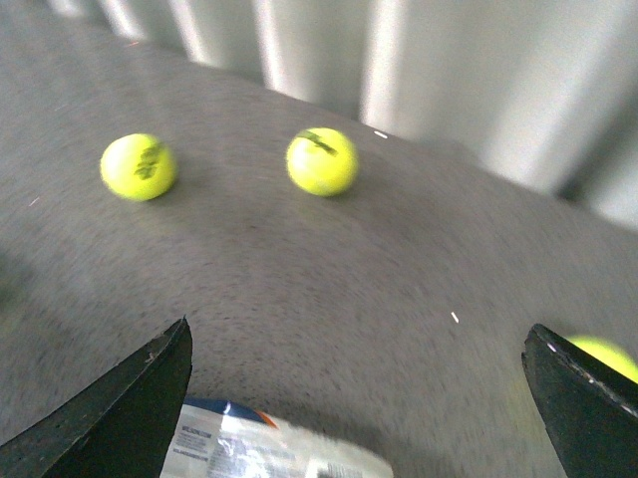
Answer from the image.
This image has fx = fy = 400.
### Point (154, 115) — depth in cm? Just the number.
51.0

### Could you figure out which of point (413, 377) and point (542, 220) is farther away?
point (542, 220)

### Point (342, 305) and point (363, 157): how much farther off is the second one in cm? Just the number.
10.0

